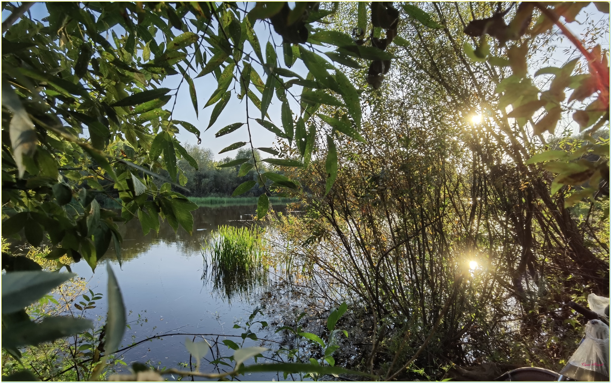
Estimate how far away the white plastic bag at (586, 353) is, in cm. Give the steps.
Edge pixels: (589, 320), (589, 381)
Actual size ≈ 28.0 cm
Size in pixels = 381 - 320 = 61 px
Focal length ≈ 320 px
Depth = focal length × actual size / size in pixels = 320 × 28.0 / 61 = 146.9 cm
